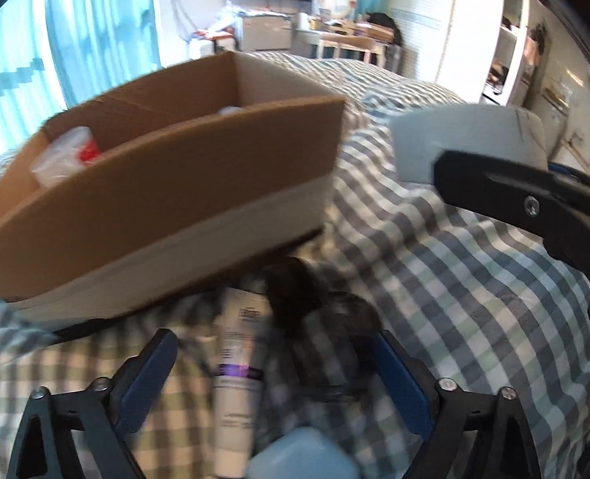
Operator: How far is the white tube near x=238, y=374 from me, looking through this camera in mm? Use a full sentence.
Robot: The estimated depth of the white tube near x=238, y=374 from the camera is 122 mm.
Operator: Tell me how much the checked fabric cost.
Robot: The photo doesn't show what the checked fabric cost, so I can't tell.
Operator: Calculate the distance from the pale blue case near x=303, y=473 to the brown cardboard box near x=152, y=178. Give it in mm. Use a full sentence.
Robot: The vector from the pale blue case near x=303, y=473 to the brown cardboard box near x=152, y=178 has a length of 148 mm.
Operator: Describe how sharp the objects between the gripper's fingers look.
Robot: They look somewhat soft and blurry rather than crisply focused.
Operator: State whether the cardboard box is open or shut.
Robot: The cardboard box is open at the top.
